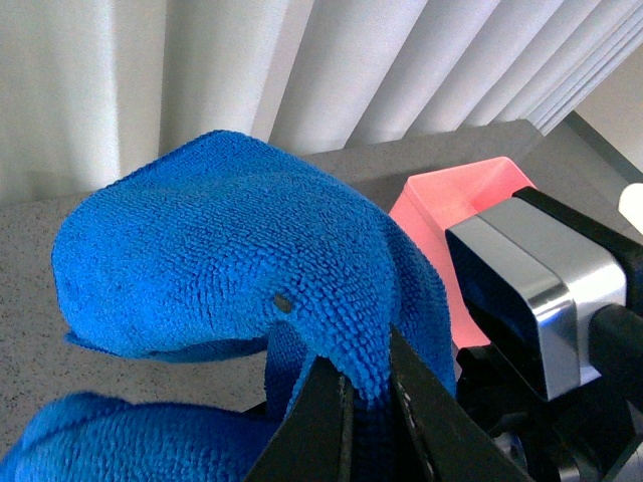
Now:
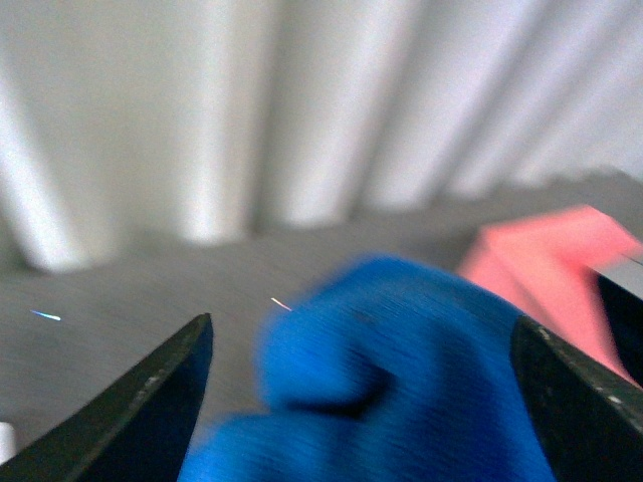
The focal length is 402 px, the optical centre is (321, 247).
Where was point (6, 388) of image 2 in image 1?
out of view
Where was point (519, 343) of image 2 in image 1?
on the gripper
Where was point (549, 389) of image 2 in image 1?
on the gripper
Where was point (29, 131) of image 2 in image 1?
out of view
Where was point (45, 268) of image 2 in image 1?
out of view
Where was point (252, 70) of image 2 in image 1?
out of view
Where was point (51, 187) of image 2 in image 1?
out of view
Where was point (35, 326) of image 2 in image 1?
out of view
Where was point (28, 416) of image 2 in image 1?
out of view
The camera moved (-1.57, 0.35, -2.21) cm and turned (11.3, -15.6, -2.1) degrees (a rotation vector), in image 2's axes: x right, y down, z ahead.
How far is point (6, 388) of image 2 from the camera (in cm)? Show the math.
Same point in image 1: out of view, so can't triangulate
Depth by eye ≈ 37.2 cm
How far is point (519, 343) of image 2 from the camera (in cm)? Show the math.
Same point in image 1: it moves with the camera, so can't triangulate
Depth by eye ≈ 9.7 cm
